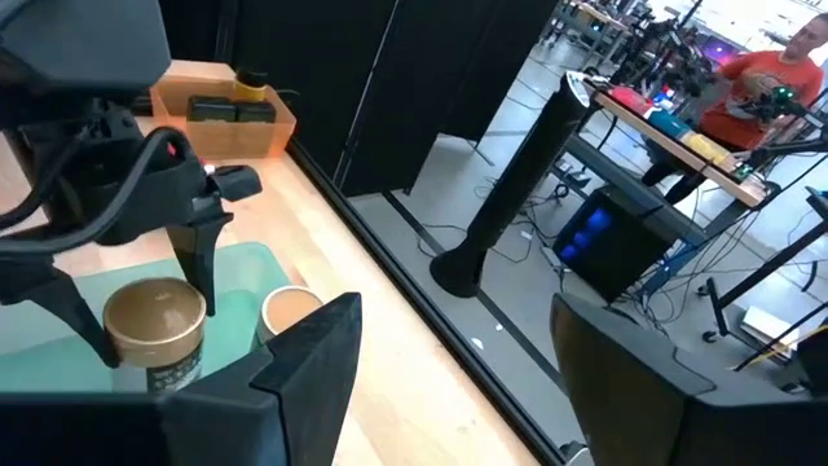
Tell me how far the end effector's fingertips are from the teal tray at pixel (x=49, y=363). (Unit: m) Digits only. 0.412
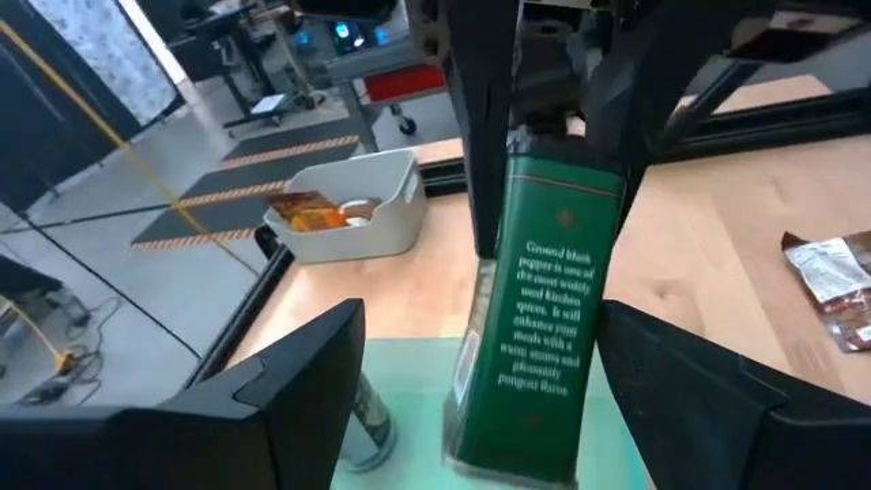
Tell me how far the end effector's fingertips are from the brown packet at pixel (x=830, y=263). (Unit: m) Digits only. 0.400
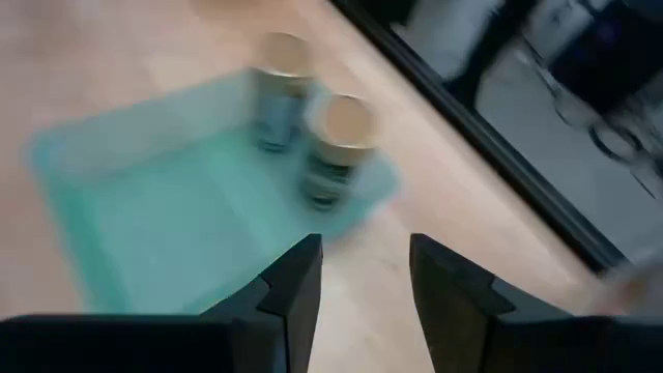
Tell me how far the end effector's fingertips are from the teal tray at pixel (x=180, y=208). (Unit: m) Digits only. 0.264
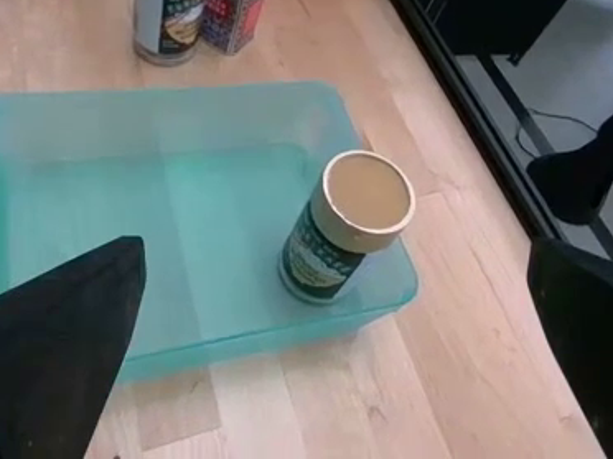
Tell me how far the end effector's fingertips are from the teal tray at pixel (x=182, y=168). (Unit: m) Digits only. 0.327
